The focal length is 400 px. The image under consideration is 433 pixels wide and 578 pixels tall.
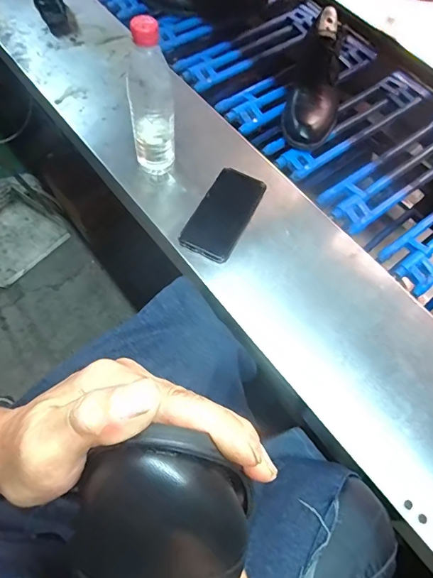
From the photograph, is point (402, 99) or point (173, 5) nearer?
point (402, 99)

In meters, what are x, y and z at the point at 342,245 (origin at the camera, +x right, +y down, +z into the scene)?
(0.197, -0.068, 0.628)

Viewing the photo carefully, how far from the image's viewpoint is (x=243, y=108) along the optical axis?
0.818 metres

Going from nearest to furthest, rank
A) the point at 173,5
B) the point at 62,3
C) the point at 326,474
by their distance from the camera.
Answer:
the point at 326,474, the point at 62,3, the point at 173,5

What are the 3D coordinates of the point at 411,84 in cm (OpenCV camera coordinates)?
(43.3, -45.5, 89.4)

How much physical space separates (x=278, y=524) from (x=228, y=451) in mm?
327

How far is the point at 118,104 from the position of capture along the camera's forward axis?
73.9 cm

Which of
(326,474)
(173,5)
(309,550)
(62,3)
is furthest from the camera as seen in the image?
(173,5)

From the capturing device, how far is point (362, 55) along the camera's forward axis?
0.939 metres

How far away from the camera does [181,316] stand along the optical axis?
19.98 inches

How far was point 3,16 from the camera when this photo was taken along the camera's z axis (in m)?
0.859

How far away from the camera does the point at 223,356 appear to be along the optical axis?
19.25 inches

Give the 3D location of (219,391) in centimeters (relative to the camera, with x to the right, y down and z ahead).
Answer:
(0.4, 12.7, 49.6)

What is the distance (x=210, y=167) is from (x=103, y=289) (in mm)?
864

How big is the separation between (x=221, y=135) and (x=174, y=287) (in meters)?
0.310

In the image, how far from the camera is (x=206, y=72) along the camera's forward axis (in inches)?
34.23

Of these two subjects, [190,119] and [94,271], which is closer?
[190,119]

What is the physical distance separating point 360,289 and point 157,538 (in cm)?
48.7

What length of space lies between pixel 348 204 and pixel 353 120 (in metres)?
0.259

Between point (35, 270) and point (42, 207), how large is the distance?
28.1cm

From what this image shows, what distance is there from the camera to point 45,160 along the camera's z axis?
1.843 meters

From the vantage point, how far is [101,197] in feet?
4.781
